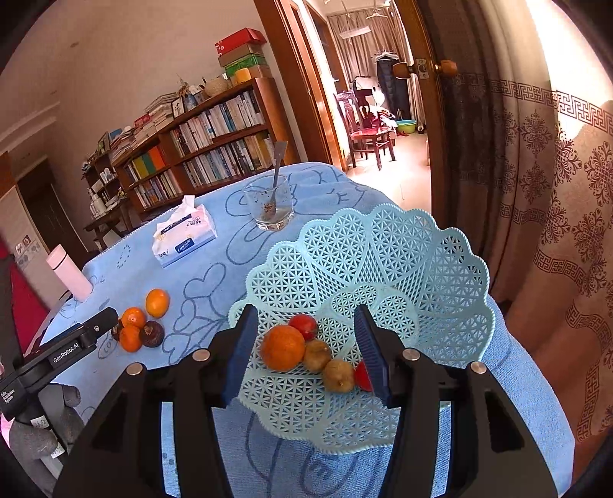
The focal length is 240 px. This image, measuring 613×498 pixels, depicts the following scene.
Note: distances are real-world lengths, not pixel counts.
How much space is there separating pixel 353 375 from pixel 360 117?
3.080 metres

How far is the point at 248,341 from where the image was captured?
9.8cm

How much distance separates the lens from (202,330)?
10.03 inches

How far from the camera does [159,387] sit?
0.197 feet

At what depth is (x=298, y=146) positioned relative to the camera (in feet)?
4.392

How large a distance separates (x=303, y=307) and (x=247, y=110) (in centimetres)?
123.6

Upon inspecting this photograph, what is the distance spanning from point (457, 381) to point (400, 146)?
3542mm

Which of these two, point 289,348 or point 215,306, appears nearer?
point 289,348

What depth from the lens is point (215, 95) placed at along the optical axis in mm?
1013

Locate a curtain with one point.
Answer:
(555, 191)

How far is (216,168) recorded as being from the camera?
1.395 m

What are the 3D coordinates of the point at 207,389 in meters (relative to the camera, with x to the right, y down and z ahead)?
(-0.031, 0.045, 0.062)

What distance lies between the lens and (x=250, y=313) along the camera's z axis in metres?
0.110

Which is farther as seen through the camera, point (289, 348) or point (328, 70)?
point (328, 70)

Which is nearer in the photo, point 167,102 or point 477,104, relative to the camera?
point 477,104

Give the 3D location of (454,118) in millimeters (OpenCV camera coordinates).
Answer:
(578, -506, 657)

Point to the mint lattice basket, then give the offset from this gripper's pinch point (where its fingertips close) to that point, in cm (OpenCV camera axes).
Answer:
[406, 260], offset (9.7, -2.7, 8.2)

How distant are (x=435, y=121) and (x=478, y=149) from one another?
38.5cm

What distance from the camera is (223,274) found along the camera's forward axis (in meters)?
0.325
